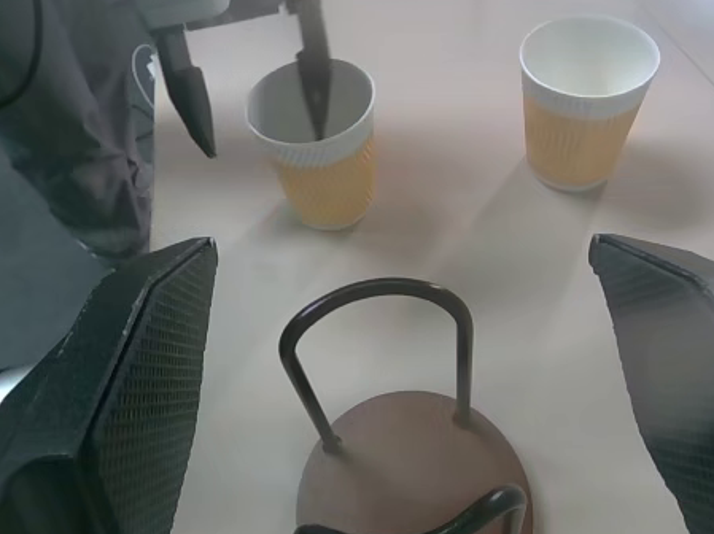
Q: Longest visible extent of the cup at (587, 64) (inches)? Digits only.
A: 4.0
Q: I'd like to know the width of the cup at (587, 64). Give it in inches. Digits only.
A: 2.3
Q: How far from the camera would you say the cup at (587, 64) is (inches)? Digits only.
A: 14.4
